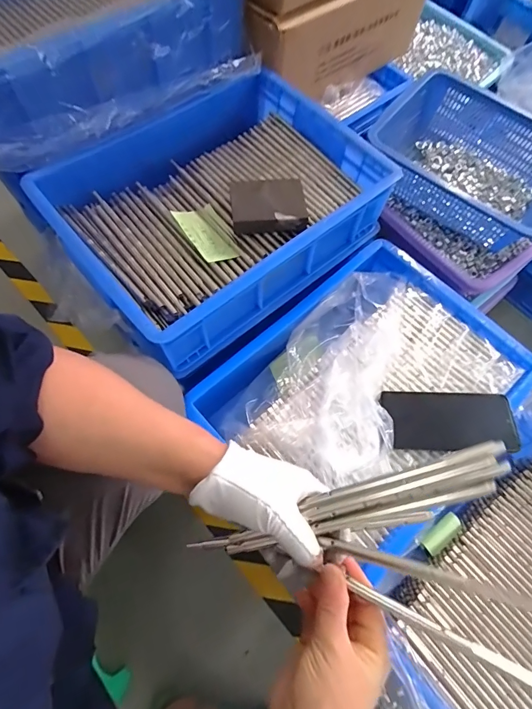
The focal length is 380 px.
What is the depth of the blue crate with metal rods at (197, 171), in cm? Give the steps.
Edge pixels: (127, 337), (379, 152)
Physical size across the view ≈ 44.1 cm
Size in pixels = √((379 − 127)² + (337 − 152)²) = 313 px
Distance = focal length × physical size ÷ size in pixels = 380 × 44.1 ÷ 313 = 53.5 cm
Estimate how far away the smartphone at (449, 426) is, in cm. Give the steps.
Edge pixels: (392, 421), (515, 423)
Physical size across the view ≈ 15.8 cm
Size in pixels = √((515 − 392)² + (423 − 421)²) = 123 px
Distance = focal length × physical size ÷ size in pixels = 380 × 15.8 ÷ 123 = 48.8 cm
